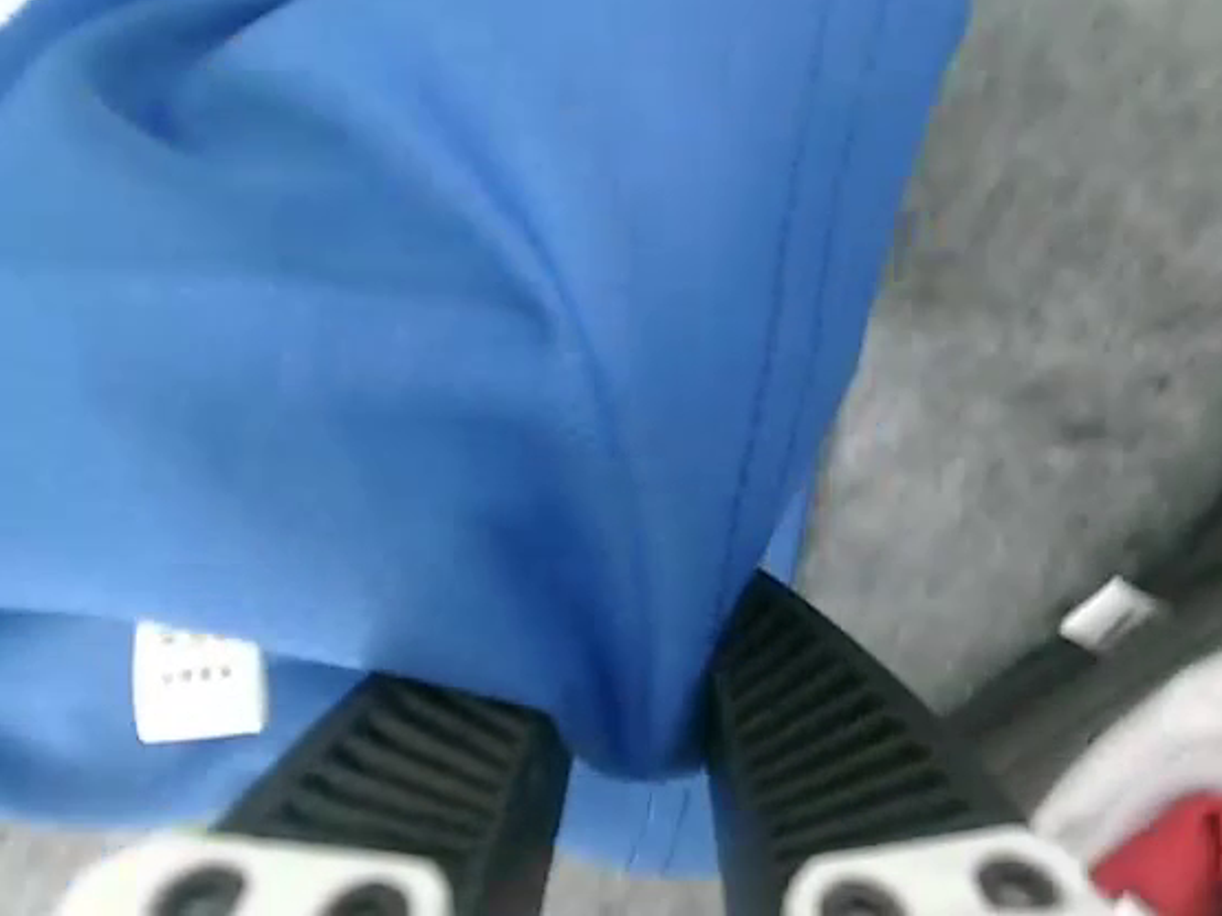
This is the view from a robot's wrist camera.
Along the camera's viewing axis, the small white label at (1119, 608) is 17 cm out.
